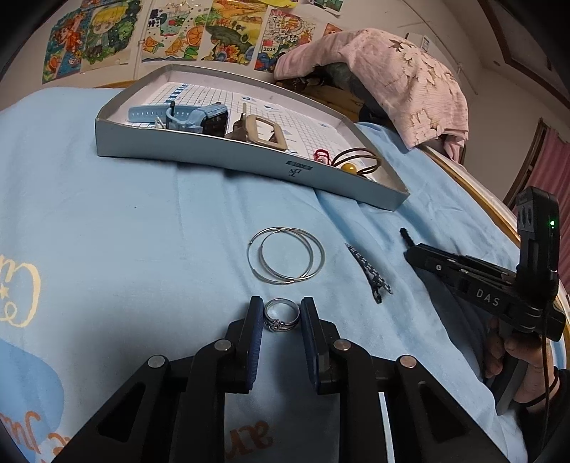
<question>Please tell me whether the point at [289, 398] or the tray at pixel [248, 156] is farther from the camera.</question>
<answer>the tray at pixel [248, 156]</answer>
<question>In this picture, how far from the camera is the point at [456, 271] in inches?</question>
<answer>around 5 inches</answer>
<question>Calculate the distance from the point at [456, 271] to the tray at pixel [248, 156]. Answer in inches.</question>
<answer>around 7 inches</answer>
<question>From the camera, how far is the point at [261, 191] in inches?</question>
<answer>around 7 inches</answer>
